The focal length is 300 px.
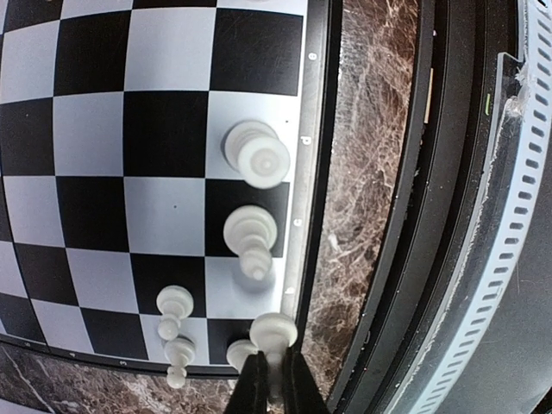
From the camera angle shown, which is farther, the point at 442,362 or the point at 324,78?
the point at 442,362

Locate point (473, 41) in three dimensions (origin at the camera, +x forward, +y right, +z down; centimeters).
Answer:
(11.5, 10.9, -8.9)

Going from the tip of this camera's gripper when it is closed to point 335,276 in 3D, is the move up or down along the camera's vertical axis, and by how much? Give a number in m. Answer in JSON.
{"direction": "up", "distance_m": 0.019}

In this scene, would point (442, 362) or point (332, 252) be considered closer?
point (332, 252)

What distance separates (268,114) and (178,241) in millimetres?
59

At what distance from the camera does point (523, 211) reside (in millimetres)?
149

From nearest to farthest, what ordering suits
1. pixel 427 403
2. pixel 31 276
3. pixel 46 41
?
pixel 46 41 < pixel 31 276 < pixel 427 403

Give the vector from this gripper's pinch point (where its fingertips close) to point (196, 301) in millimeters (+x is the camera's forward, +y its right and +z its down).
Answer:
(28, -34, -14)

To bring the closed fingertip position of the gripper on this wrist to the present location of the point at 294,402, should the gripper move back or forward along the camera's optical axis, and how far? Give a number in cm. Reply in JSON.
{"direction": "back", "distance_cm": 2.8}

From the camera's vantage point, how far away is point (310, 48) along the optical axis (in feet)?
0.31

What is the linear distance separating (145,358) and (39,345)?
0.227 feet

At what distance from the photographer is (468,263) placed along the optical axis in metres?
0.15

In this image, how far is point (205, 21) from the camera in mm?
88

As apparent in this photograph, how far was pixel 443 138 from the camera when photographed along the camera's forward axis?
12.9cm

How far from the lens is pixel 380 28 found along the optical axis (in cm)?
11.0

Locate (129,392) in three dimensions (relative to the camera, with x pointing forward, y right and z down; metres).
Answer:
(0.157, -0.093, 0.123)

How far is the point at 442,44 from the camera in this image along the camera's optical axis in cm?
11.7

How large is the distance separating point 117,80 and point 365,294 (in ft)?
0.51

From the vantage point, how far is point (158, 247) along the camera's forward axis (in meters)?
0.11

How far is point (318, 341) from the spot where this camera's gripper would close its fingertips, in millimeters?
74

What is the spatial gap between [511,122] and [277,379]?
0.591 ft

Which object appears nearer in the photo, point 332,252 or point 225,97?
point 225,97

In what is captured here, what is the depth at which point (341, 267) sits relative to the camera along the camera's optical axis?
144 millimetres

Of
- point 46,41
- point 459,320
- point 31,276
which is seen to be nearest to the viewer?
point 46,41

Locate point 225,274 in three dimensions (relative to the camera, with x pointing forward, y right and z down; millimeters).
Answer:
(118, -18, 27)

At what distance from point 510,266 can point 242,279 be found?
0.625 ft

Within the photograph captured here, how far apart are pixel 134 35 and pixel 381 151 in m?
0.11
